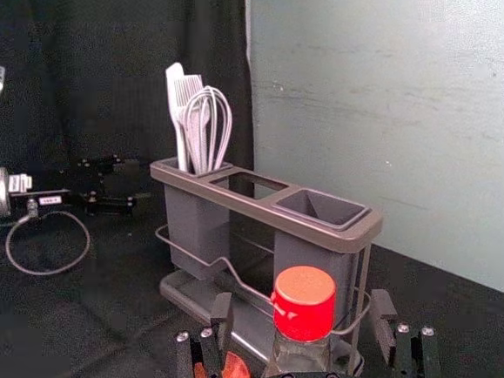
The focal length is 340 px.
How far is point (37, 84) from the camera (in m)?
0.74
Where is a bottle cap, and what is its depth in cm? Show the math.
Position in the image: (302, 299)
Endpoints: (300, 341), (304, 266)
Size in the image = √((304 − 300)² + (341 − 266)²) = 75 px
True size ≈ 3.4 cm
Distance from the camera = focal length × true size ÷ size in the image = 340 × 3.4 ÷ 75 = 15.4 cm
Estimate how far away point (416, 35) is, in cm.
68.7
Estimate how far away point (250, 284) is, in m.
0.44
